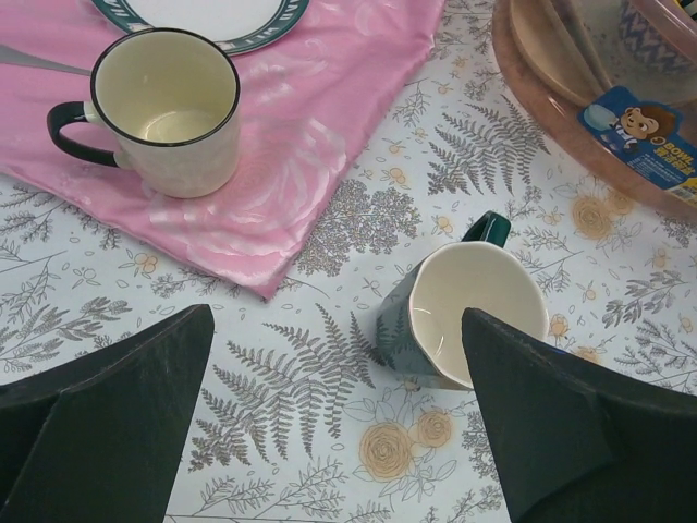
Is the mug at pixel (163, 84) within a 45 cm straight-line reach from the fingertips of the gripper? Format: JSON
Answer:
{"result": true}
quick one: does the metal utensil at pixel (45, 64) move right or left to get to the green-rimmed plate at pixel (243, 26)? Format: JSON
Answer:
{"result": "right"}
